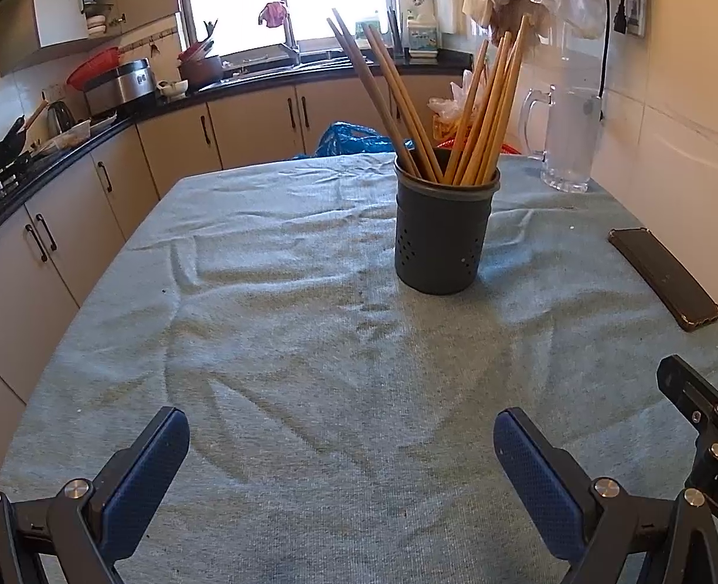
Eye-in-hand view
(1) the depth at the point at <373, 301> in cm?
Solution: 29.6 cm
(2) How far off is the point at <128, 513> from the point at <571, 403> in cm?
Solution: 25.1 cm
(3) Report the depth value at the point at <317, 547>. Answer in cm.
Solution: 15.2 cm
(4) Please tell me the depth of the point at <571, 403> as seen from the camera. Answer in cm.
Solution: 20.8 cm
(5) What depth does the camera see the point at <359, 350> at in cm?
Solution: 25.7 cm
(6) How far from the camera would you say the point at <435, 385> is in cm?
Solution: 23.0 cm
(7) From the camera, how far is the point at <571, 293> in cm?
Solution: 29.0 cm
(8) Depth to the point at <128, 513>, please. Answer in cm.
Solution: 6.2 cm
